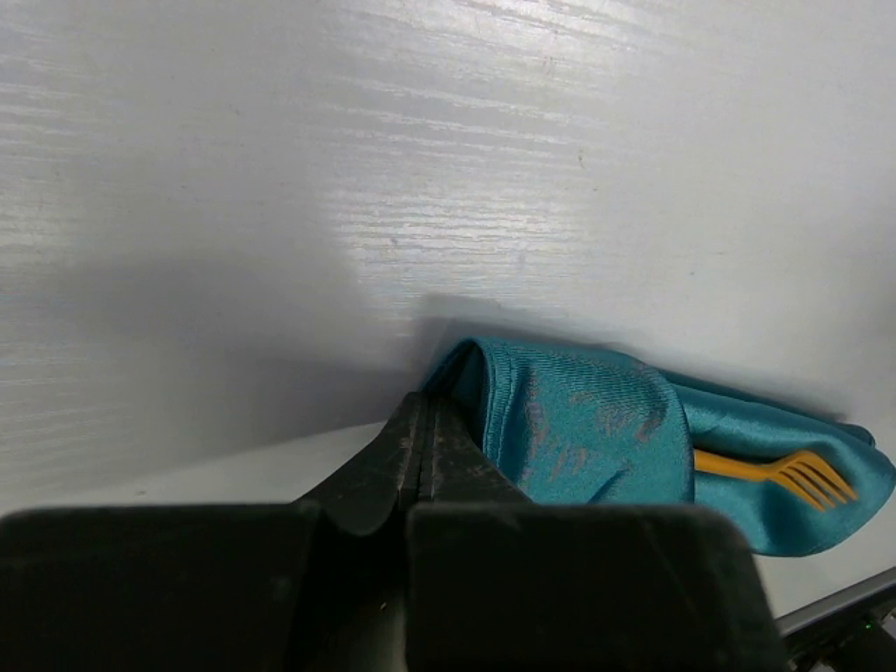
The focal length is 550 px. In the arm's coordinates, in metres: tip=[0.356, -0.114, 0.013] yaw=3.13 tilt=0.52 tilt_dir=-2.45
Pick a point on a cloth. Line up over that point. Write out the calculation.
Cloth: at (583, 426)
Going straight down, the gripper lands at: (428, 399)
Gap right in the image ≈ 0.039 m
Gap up in the image ≈ -0.008 m
Image right, in the arm's axes = (cos(yaw), sin(yaw)) = (cos(3.13), sin(3.13)) = (-1.000, 0.012)
Image up, in the arm's axes = (-sin(yaw), cos(yaw)) = (-0.012, -1.000)
Move = gap right × image right + gap up × image up = 0.039 × (-1.000, 0.012) + (-0.008) × (-0.012, -1.000) = (-0.039, 0.008) m
Target = tip + move = (0.356, -0.114) + (-0.039, 0.008) = (0.317, -0.106) m
Length of the move = √((-0.039)² + 0.008²) = 0.040 m
Lined up before the move (within 0.02 m)? 0.040 ≥ 0.02, so no
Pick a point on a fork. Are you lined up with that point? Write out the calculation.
Fork: at (801, 472)
Going straight down, the gripper lands at: (428, 399)
Gap right in the image ≈ 0.156 m
Gap up in the image ≈ -0.073 m
Image right, in the arm's axes = (cos(yaw), sin(yaw)) = (cos(3.13), sin(3.13)) = (-1.000, 0.012)
Image up, in the arm's axes = (-sin(yaw), cos(yaw)) = (-0.012, -1.000)
Move = gap right × image right + gap up × image up = 0.156 × (-1.000, 0.012) + (-0.073) × (-0.012, -1.000) = (-0.155, 0.075) m
Target = tip + move = (0.356, -0.114) + (-0.155, 0.075) = (0.201, -0.039) m
Length of the move = √((-0.155)² + 0.075²) = 0.172 m
Lined up (within 0.02 m)? 0.172 ≥ 0.02, so no
